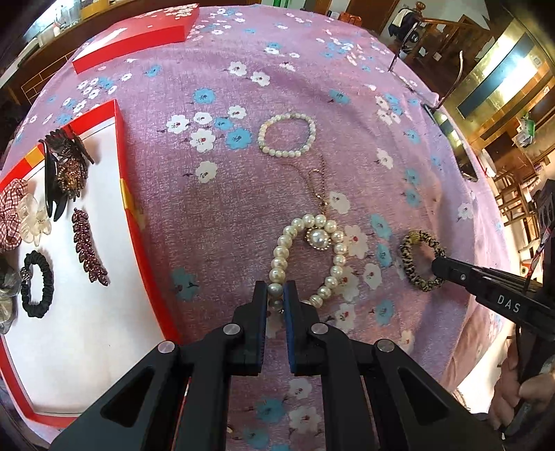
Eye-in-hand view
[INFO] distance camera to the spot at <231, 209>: 15.3 cm
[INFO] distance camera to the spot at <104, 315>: 10.6 cm
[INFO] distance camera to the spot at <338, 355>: 6.3 cm
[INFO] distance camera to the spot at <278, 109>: 19.5 cm
